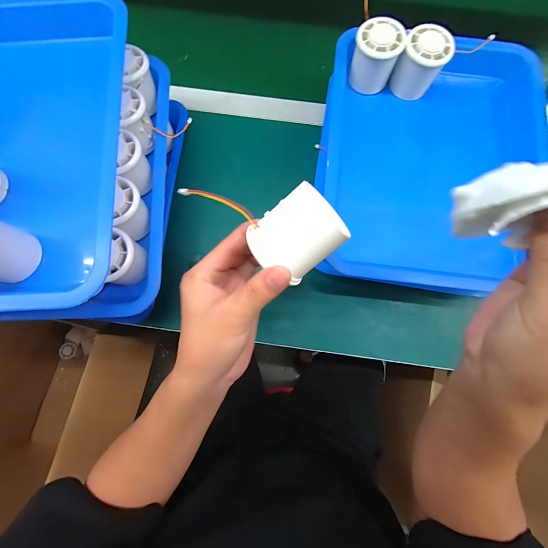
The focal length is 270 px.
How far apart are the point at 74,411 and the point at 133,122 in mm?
679

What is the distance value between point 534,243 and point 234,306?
0.174m

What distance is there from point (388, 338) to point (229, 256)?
0.261 metres

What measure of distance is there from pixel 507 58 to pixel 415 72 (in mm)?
145

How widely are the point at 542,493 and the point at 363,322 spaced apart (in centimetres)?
73.7

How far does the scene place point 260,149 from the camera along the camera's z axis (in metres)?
0.441

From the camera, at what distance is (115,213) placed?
27.5 centimetres

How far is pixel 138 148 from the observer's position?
0.294m

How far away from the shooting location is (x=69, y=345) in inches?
39.10

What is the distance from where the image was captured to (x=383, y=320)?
376 mm

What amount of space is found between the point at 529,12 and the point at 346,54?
2.431 feet

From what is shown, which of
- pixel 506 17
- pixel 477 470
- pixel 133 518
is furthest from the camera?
pixel 506 17

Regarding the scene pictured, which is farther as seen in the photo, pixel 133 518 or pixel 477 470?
pixel 133 518

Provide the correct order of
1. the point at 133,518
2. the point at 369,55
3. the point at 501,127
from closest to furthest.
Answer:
the point at 133,518 → the point at 369,55 → the point at 501,127

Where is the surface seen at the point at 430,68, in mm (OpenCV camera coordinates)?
(188, -247, 321)

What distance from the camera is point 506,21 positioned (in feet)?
2.356

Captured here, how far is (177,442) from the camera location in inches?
9.58

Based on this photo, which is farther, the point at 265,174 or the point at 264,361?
the point at 264,361

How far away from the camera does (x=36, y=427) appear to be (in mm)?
993

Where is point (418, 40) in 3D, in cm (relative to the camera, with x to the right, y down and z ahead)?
(17.0, -27.5, 31.5)

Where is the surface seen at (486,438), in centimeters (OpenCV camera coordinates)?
(14.6, 11.3, 18.4)

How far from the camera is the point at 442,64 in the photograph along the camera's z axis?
315 mm

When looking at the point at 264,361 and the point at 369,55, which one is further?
the point at 264,361
